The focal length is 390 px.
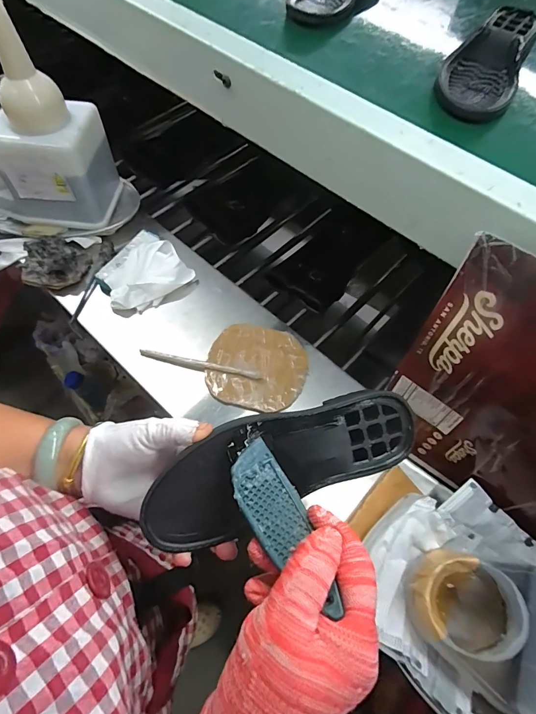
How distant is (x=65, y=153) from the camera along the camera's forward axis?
60.0 centimetres

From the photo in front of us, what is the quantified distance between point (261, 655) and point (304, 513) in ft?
0.25

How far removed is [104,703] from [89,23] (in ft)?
2.40

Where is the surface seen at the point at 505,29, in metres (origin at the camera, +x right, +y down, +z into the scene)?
(0.271, -0.375, 0.449)

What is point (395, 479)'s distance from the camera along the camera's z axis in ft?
1.75

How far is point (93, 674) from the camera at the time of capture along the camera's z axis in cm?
20.6

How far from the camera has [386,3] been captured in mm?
600

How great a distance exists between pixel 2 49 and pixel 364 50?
1.652 feet

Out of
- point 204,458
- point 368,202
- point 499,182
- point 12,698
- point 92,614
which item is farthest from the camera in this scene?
point 368,202

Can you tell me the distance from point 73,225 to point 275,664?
746 mm

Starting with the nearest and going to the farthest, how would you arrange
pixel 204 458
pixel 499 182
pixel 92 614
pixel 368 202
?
pixel 92 614, pixel 204 458, pixel 499 182, pixel 368 202

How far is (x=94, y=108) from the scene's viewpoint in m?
0.65

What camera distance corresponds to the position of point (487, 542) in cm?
47.5

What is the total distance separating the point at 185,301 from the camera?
680 millimetres

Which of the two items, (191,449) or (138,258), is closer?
(191,449)

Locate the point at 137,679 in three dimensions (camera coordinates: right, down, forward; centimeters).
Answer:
(-8.5, 20.9, 25.2)

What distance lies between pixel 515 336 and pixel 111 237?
0.68m

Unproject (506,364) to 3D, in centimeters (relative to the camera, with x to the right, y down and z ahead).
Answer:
(22.4, 0.7, 37.0)

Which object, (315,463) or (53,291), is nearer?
(315,463)

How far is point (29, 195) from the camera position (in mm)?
662

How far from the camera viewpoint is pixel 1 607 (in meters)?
0.20

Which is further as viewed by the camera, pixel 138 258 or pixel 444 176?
pixel 138 258

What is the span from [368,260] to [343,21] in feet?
1.27
